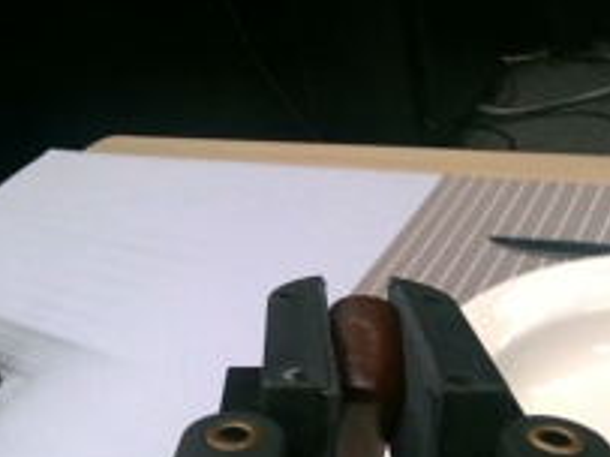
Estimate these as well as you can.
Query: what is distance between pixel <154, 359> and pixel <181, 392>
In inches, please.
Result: 1.7 inches
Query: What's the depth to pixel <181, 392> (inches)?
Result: 14.7 inches
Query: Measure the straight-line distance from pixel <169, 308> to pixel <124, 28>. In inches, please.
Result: 48.2 inches
